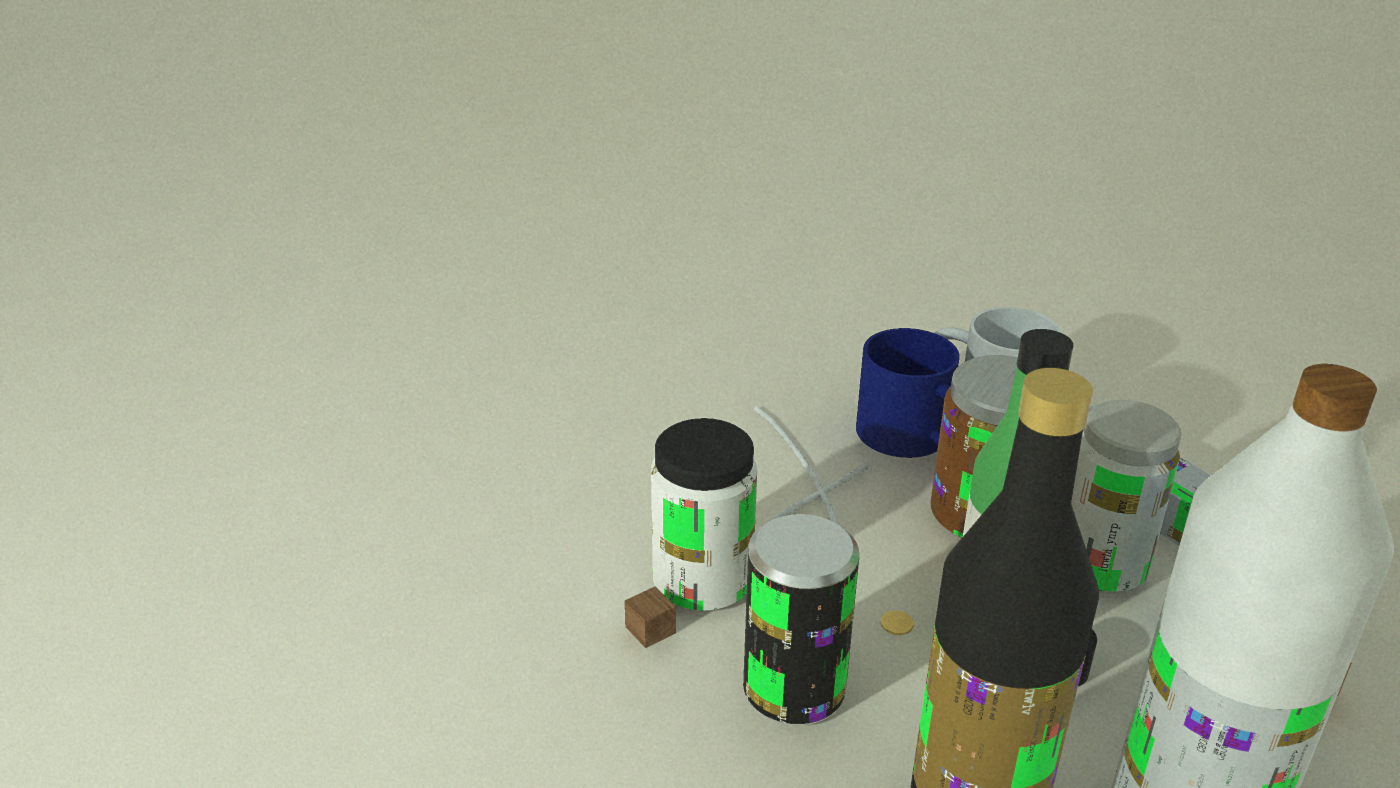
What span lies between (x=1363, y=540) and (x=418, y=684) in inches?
21.84

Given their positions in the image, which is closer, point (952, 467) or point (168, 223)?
point (952, 467)

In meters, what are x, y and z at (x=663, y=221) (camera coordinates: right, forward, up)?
(-0.041, 1.393, 0.192)

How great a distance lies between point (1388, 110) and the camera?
1.704 meters

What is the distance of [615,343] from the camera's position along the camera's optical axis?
46.09 inches

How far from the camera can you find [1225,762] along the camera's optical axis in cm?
61.7

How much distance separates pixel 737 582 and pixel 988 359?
0.819 ft

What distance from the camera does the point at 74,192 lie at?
1.447 m

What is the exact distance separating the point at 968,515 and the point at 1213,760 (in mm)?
221

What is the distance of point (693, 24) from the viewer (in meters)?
2.009

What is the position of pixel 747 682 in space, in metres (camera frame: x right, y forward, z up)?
(0.030, 0.787, -0.182)

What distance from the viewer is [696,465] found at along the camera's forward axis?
2.650 feet

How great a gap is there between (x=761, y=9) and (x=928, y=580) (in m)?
1.417

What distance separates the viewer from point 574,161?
5.034 ft

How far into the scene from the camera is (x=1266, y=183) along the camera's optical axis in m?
1.494

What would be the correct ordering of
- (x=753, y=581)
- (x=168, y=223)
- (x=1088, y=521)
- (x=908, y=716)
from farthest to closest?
(x=168, y=223) > (x=1088, y=521) > (x=908, y=716) > (x=753, y=581)

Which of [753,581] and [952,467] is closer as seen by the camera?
[753,581]

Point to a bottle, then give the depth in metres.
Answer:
(1014, 612), 0.588 metres
